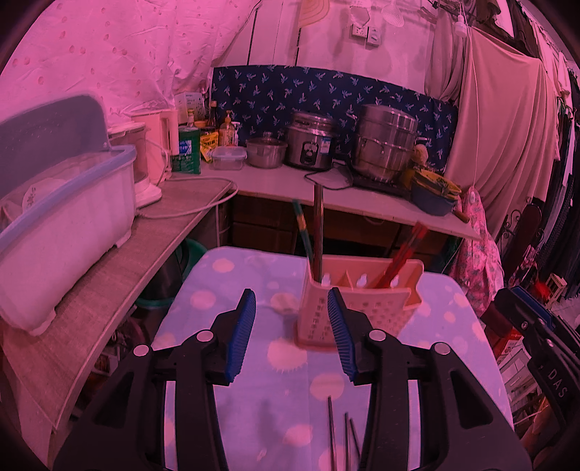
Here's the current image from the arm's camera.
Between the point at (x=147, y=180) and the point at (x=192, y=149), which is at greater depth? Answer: the point at (x=192, y=149)
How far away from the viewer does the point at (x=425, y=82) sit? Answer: 958 millimetres
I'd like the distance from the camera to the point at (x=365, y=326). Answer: 82 millimetres
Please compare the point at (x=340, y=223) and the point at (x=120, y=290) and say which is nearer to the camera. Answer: the point at (x=120, y=290)
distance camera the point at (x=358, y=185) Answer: 916 millimetres
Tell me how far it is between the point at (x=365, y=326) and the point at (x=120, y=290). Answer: 370 millimetres
